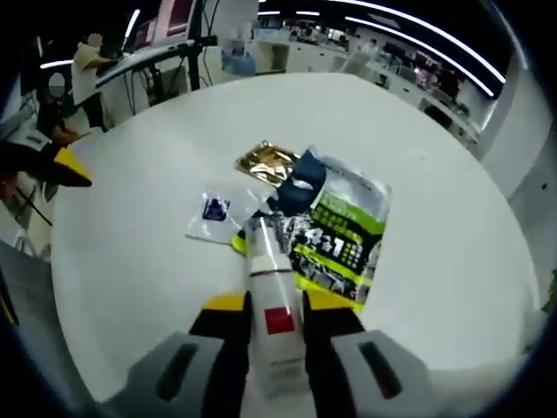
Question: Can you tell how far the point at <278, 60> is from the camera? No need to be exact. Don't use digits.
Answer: Two hundred seventy-one centimetres

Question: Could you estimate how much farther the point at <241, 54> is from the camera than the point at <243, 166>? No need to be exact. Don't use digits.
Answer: Two hundred twenty-six centimetres

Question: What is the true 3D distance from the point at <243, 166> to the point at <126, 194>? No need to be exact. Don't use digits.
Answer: Fifteen centimetres

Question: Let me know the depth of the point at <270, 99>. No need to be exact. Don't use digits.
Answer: Thirty-three centimetres

